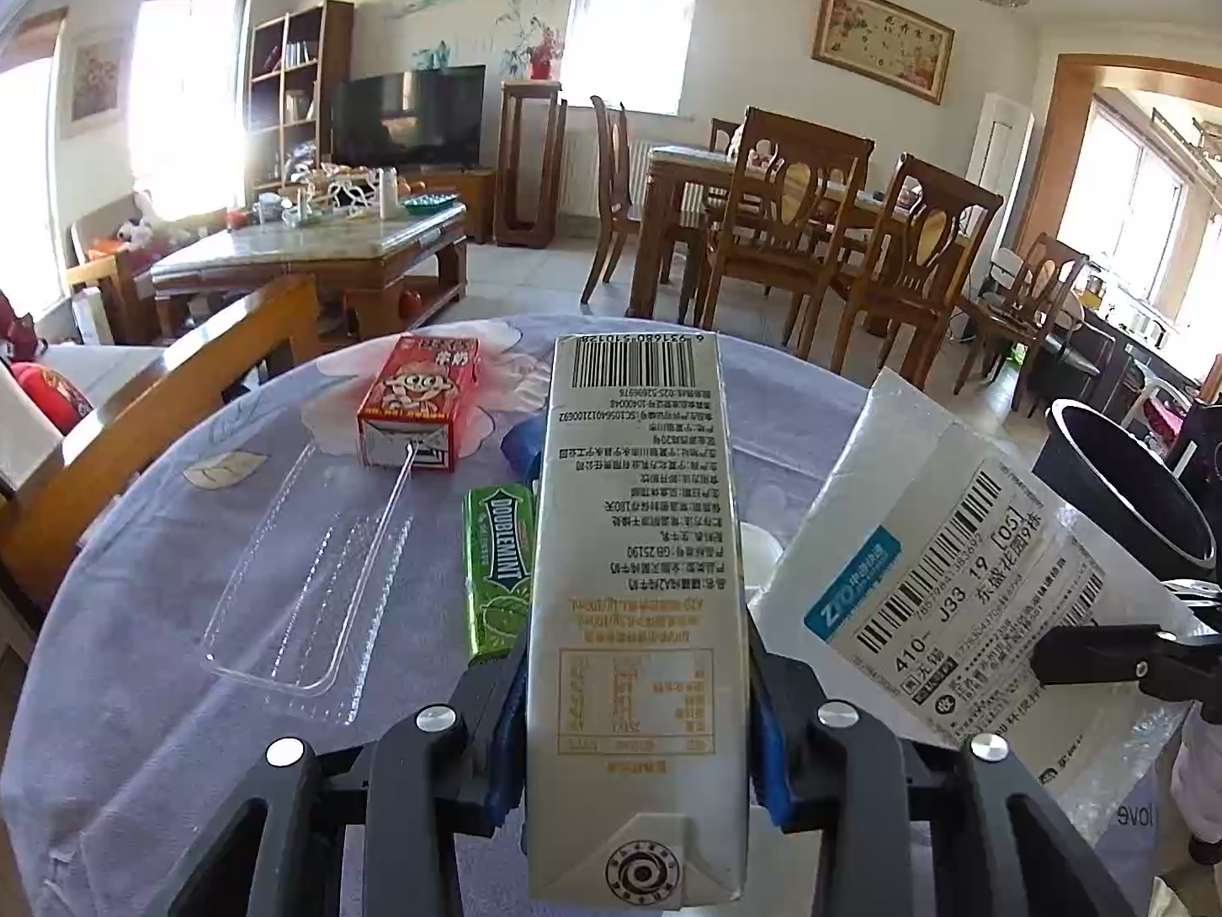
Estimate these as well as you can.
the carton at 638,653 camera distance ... 8.1 cm
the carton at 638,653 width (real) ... 3.5 cm
